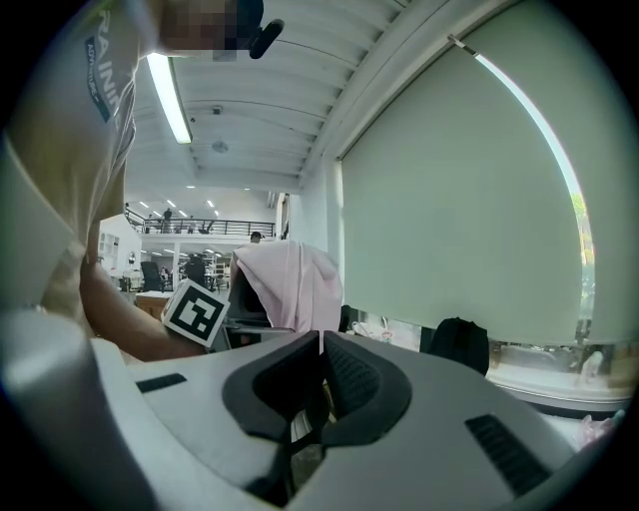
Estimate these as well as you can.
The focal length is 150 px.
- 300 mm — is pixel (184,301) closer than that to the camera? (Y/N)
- Y
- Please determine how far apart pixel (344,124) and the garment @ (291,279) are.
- 1777 mm
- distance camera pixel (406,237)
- 952 mm
